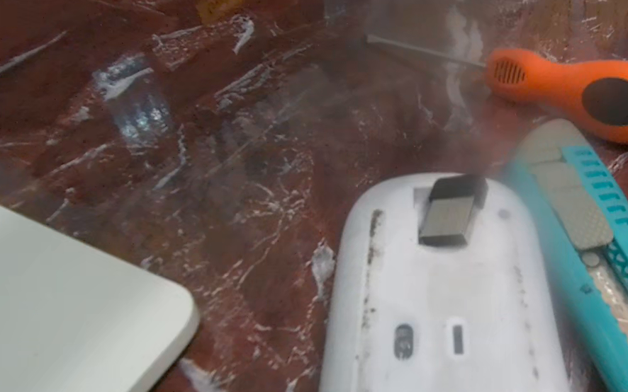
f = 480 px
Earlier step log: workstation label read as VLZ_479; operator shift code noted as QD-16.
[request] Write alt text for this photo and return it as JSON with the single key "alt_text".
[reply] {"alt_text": "An upturned white computer mouse with a USB dongle, beside a teal utility knife and an orange-handled screwdriver on a reddish-brown surface."}
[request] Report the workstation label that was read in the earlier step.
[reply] VLZ_479
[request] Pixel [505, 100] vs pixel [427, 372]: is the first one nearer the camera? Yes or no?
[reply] No
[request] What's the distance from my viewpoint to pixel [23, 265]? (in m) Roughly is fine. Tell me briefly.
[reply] The camera sees pixel [23, 265] at a depth of 0.16 meters.
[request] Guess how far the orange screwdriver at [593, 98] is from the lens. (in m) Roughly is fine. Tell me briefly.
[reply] Seen from the camera, the orange screwdriver at [593, 98] lies at a depth of 0.16 meters.
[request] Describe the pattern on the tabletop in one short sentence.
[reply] The tabletop has a marble-like pattern of pale, irregular veins on dark reddish brown.
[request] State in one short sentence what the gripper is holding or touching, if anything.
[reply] No gripper is visible in the photo, and nothing is seen being held.
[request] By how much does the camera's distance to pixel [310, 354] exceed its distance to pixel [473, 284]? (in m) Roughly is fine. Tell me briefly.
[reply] From the viewpoint, pixel [310, 354] is farther than pixel [473, 284] by approximately 0.03 meters.
